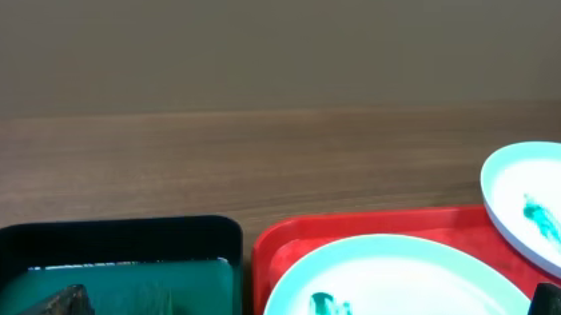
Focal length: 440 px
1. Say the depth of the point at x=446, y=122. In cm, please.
That's 59.6 centimeters.
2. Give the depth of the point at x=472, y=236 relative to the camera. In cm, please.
Maybe 37.4 centimeters.
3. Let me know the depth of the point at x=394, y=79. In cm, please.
The camera is 63.0 centimeters from the point at x=394, y=79.
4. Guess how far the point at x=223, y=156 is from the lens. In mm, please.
About 510 millimeters from the camera.
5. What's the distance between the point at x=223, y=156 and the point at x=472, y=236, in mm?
Close to 281 millimeters.
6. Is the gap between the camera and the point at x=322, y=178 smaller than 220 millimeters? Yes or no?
no
